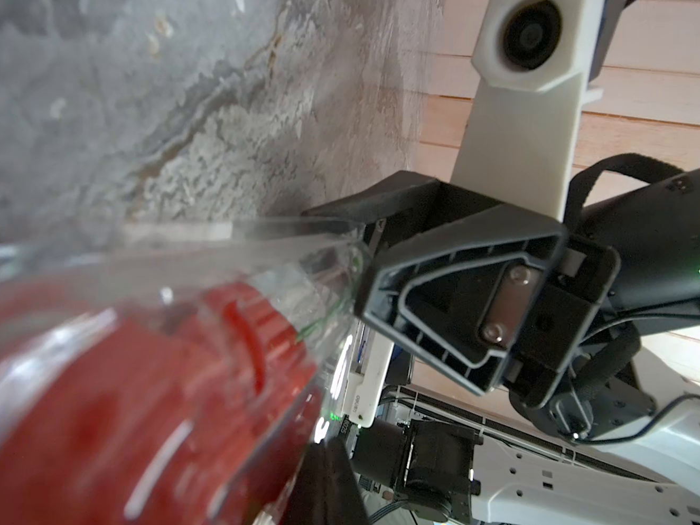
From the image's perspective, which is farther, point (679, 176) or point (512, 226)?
point (679, 176)

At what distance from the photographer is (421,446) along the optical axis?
1.326 feet

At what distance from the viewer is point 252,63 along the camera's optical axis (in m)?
0.089

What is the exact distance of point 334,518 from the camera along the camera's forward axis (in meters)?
0.068

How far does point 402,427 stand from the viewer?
438 mm

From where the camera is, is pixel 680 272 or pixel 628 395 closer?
pixel 680 272

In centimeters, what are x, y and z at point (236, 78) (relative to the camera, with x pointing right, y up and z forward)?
(-2.8, 4.2, 8.4)

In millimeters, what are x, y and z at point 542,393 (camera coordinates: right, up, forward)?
(74, -47, 145)

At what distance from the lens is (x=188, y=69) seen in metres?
0.069

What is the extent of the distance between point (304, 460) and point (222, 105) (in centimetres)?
8.2

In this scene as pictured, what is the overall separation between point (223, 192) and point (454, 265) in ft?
0.244

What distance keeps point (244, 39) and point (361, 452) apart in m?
0.419

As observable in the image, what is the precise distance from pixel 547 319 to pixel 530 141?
6.4 centimetres

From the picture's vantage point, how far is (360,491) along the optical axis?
75mm

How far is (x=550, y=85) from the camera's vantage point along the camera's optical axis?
4.90 inches

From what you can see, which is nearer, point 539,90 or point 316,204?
point 539,90

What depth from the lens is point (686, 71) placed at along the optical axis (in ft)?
1.432
